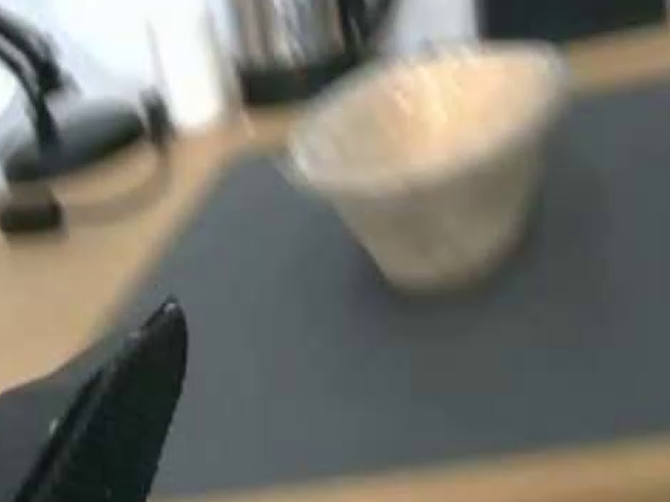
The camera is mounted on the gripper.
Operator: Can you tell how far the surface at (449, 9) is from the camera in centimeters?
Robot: 83 centimetres.
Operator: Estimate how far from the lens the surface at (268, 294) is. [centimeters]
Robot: 37 centimetres.
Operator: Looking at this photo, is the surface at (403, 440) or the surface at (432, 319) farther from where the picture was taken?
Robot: The surface at (432, 319).
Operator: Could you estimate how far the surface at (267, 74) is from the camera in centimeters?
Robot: 72 centimetres.
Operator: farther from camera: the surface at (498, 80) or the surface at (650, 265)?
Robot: The surface at (498, 80).
